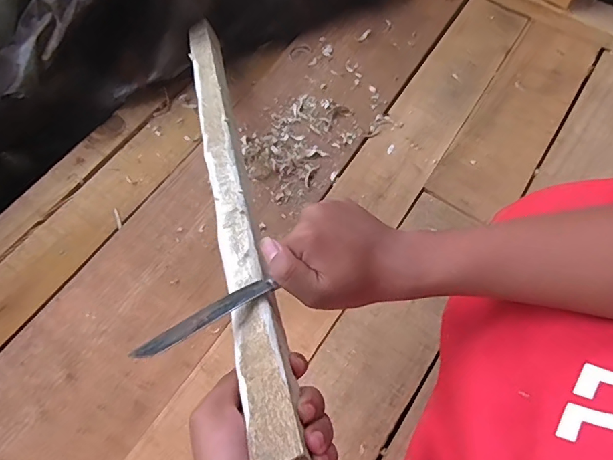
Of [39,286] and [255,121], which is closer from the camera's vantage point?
[39,286]

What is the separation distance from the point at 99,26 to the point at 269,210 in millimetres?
356

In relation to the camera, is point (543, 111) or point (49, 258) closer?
point (49, 258)

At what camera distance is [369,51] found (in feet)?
2.505

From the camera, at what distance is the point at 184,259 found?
2.032ft

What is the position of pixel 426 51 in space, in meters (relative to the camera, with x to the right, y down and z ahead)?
(0.200, -0.297, 0.778)

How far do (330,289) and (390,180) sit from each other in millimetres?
341

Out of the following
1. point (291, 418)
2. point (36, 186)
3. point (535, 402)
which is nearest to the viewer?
point (291, 418)

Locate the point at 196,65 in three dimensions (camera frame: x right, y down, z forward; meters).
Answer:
(-0.150, -0.226, 0.641)

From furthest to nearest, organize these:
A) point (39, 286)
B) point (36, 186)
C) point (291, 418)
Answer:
point (36, 186) > point (39, 286) > point (291, 418)

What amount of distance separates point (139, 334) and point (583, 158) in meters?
0.646

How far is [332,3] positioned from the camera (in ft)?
2.501

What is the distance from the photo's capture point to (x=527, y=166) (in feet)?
2.174

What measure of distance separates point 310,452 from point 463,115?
57.7 cm

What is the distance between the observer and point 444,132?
0.699m

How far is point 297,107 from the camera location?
71.6 centimetres

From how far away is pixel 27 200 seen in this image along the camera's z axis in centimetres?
66.4

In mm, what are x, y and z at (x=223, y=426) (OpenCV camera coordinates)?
(-50, 119, 283)

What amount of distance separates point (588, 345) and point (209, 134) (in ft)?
1.347

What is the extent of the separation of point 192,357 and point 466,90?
22.09 inches

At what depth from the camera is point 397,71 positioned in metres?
0.750

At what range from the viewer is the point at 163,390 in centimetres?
55.3

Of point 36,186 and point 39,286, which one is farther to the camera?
point 36,186
